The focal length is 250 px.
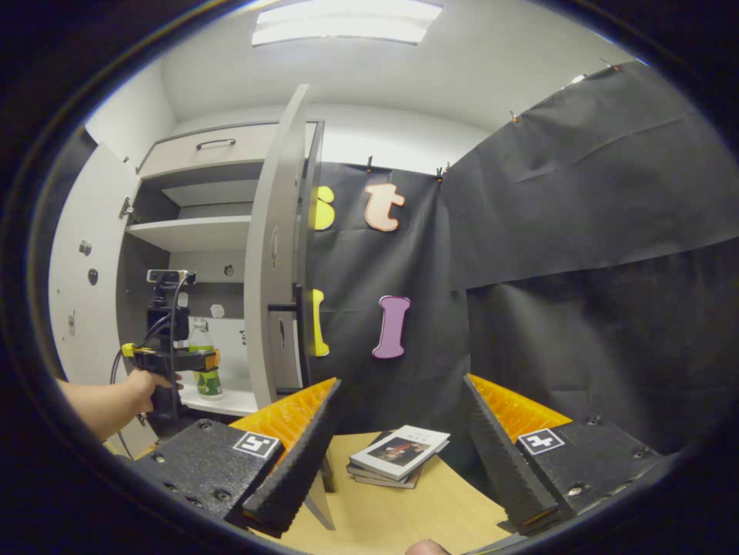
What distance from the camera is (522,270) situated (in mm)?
631

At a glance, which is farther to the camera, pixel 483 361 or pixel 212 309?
pixel 483 361

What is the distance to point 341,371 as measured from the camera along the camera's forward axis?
91.6 centimetres

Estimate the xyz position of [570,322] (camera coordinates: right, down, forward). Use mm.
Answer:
(553, 141, 502)

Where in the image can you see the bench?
(409,516)

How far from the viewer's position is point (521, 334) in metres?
0.618

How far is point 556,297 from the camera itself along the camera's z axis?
0.548 meters

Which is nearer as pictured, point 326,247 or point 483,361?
point 483,361

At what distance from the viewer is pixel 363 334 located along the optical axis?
0.959m

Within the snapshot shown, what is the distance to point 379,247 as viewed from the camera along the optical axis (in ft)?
3.409

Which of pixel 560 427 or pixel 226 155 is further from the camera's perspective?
pixel 226 155

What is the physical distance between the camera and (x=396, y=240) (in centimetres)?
105.9

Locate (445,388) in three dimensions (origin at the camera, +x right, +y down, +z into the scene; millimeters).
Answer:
(322, 552, 940)

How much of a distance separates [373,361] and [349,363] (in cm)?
10.1

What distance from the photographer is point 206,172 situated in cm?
46.6

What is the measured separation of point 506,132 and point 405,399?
133.6cm

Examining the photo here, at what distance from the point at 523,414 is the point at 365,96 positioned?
261.3 cm

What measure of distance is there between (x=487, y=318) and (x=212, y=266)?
93.9cm
